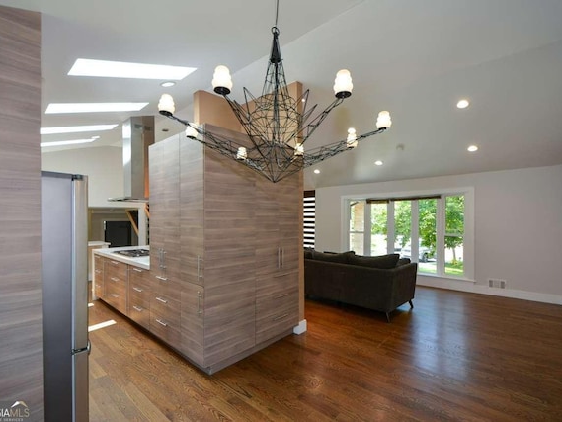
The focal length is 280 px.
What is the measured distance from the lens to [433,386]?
2344mm

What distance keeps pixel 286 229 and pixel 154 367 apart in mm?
1880

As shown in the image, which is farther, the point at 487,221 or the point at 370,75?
the point at 487,221

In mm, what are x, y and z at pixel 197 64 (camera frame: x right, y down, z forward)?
(-737, -1284, 2431)

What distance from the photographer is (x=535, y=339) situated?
10.7ft

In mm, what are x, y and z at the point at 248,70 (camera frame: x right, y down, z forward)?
(-330, -1423, 2804)

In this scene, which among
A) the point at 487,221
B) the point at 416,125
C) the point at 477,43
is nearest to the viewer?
the point at 477,43

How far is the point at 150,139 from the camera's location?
157 inches

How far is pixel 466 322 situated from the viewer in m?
3.80

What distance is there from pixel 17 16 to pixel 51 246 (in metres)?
1.32

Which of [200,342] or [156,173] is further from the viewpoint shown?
[156,173]

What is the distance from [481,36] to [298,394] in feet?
11.3

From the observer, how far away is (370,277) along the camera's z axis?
3.97m

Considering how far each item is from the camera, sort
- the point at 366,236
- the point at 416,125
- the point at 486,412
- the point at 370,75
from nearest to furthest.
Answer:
the point at 486,412, the point at 370,75, the point at 416,125, the point at 366,236

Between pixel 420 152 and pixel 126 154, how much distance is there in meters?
4.86

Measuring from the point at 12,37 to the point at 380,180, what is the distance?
6.24m

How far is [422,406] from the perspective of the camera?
2.10 meters

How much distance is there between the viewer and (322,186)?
298 inches

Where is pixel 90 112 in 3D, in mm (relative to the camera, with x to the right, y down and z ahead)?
(-2278, -1181, 3320)

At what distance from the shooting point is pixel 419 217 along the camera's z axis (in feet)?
20.3

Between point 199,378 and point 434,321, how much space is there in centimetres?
319

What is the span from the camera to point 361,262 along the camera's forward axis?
4.17m

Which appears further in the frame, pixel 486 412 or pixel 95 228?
pixel 95 228
